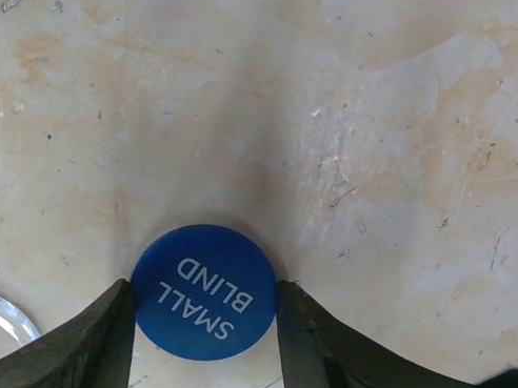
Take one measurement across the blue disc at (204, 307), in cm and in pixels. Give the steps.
Physical span ≈ 4.6 cm
Edges: (204, 225), (204, 360)
Span in pixels = 360 − 225 = 135 px
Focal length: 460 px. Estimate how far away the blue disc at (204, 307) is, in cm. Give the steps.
Depth = focal length × physical span / span in pixels = 460 × 4.6 / 135 = 15.7 cm
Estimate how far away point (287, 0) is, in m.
0.123
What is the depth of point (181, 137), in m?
0.136
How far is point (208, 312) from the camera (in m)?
0.147
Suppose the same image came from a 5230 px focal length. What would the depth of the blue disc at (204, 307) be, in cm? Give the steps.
Depth = focal length × physical span / span in pixels = 5230 × 4.6 / 135 = 178.2 cm
